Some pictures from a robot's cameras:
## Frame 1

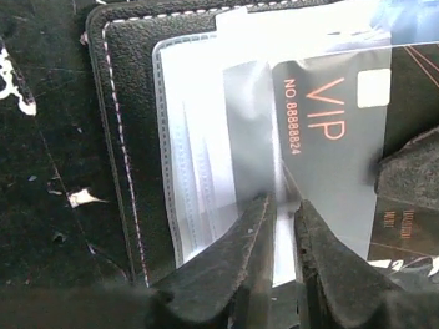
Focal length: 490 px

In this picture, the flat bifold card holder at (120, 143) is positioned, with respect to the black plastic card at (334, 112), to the left.
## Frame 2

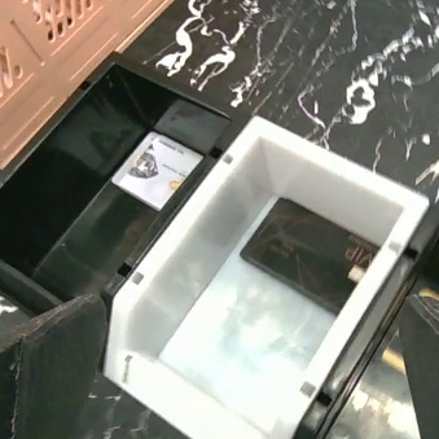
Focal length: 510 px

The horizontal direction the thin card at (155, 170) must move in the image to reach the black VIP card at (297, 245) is right.
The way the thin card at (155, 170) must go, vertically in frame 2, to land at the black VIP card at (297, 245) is down.
